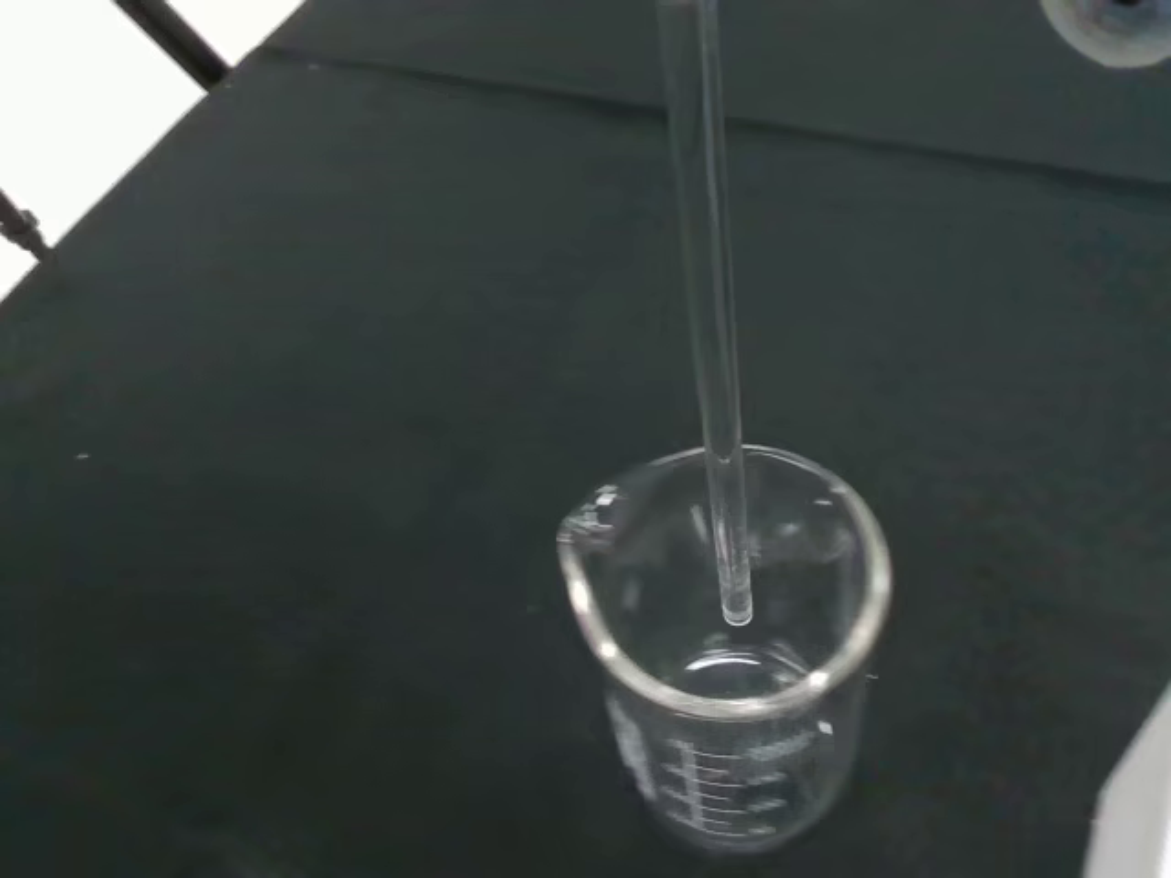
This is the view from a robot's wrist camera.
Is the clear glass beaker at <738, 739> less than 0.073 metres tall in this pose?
No.
